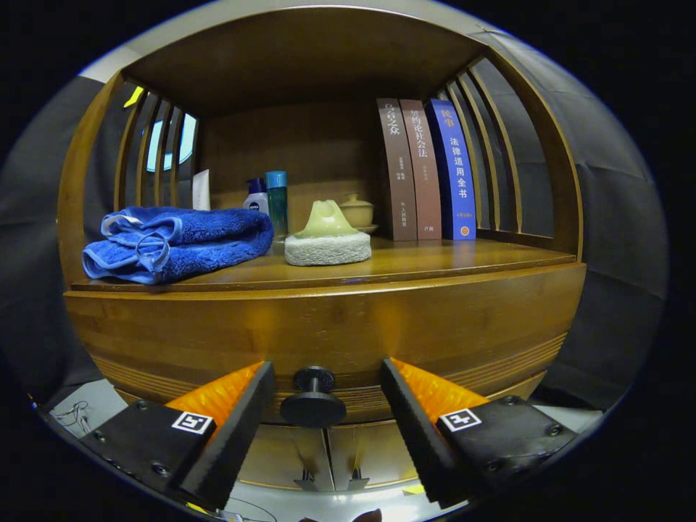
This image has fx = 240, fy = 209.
- What distance is the cream lidded cup at <358, 212> from the camera at, in cm? Just the number.
= 38.2
- Camera-wise, the white tube at <201, 190> or point <246, 266>, which is closer?
= point <246, 266>
- Is the folded blue terry towel at <177, 242> nearer to the camera than the taller teal bottle at <278, 203>, or the other way round?
= folded blue terry towel
- Between the white tube at <201, 190> and the blue book at <453, 170>, what's the distance, in cm? Just the number.
= 42.5
- If you stretched a string from the taller teal bottle at <278, 203> straight to the cream lidded cup at <358, 212>, how long would it be, in cm? Just the number.
= 13.9
